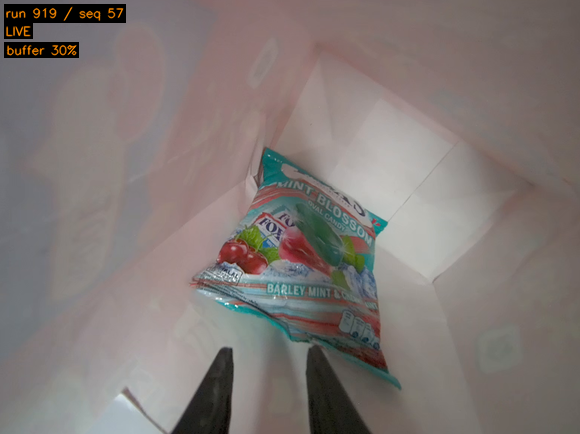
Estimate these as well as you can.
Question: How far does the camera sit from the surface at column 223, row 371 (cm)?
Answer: 7.7

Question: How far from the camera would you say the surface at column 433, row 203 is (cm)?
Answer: 31.3

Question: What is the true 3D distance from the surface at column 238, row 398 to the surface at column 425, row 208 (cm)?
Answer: 26.8

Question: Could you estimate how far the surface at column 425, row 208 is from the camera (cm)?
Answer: 30.9

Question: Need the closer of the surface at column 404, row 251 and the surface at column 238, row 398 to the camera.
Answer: surface at column 238, row 398

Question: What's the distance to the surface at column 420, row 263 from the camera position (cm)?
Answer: 29.9

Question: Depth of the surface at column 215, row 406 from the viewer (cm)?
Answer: 6.5

